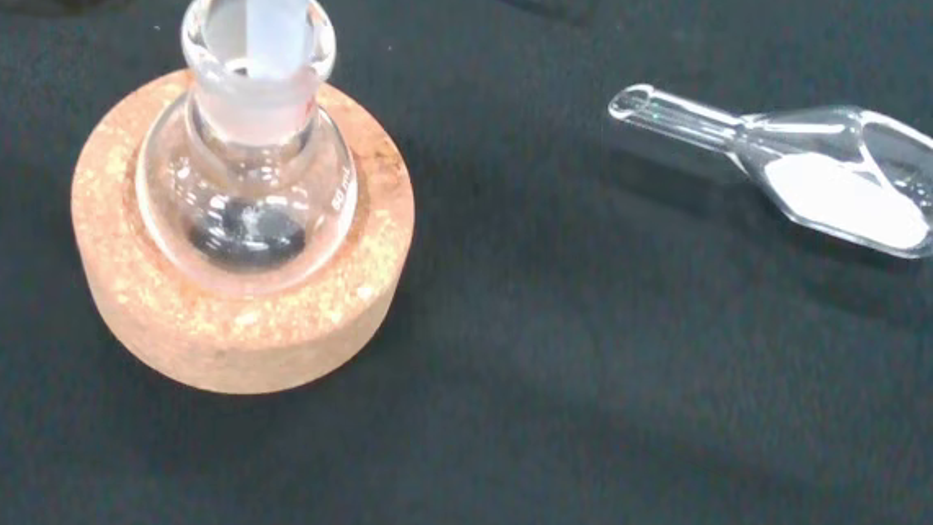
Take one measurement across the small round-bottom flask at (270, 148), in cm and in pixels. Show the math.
Real span: about 4.5 cm
Opposite edges: (163, 113), (356, 177)
Span in pixels = sqrt((356 - 163)^2 + (177 - 113)^2) = 203 px
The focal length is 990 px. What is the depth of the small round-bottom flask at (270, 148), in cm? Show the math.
Distance from the camera = focal length * real span / span in pixels = 990 * 4.5 / 203 = 21.9 cm
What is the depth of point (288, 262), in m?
0.226
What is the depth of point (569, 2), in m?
0.319
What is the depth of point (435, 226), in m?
0.274
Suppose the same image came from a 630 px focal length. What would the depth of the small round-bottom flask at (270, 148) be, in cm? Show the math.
Distance from the camera = focal length * real span / span in pixels = 630 * 4.5 / 203 = 14.0 cm
